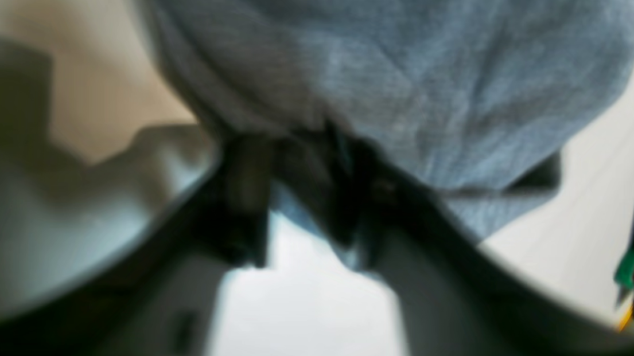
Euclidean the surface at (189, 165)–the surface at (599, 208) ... 37.8 centimeters
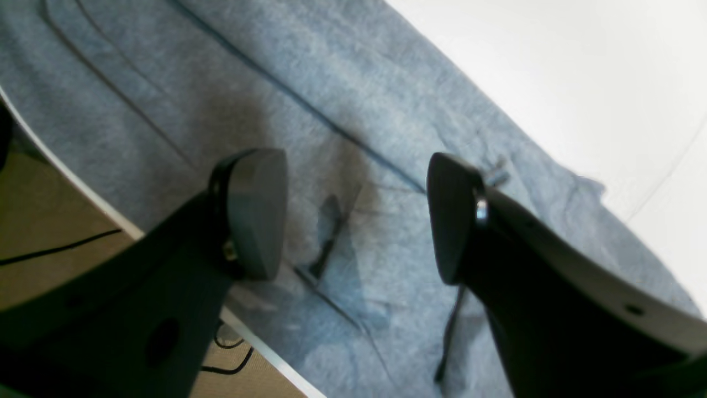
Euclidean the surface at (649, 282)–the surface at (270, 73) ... 33.4 centimeters
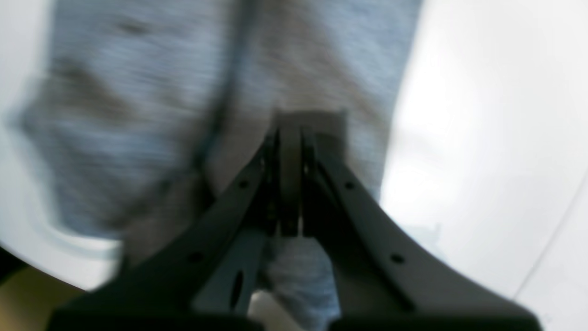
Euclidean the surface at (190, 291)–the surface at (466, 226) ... 16.9 centimeters
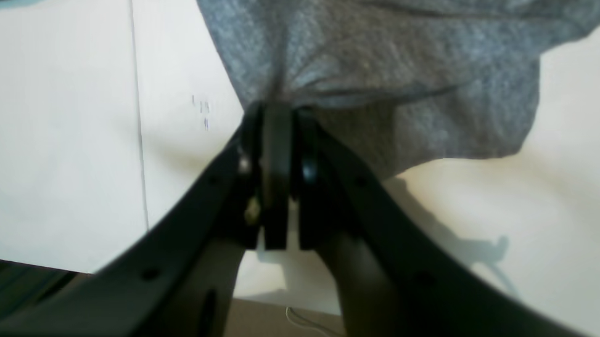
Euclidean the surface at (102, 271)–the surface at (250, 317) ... 127.3 centimeters
